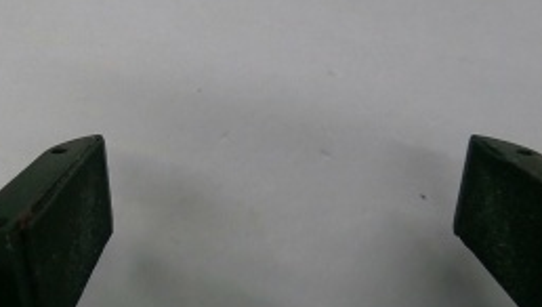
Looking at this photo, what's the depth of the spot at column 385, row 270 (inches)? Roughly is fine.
about 4 in
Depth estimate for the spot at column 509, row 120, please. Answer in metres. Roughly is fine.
about 0.13 m
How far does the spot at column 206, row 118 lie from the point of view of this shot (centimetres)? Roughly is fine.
about 13 cm
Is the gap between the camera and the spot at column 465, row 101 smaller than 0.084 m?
no
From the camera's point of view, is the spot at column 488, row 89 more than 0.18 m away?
no
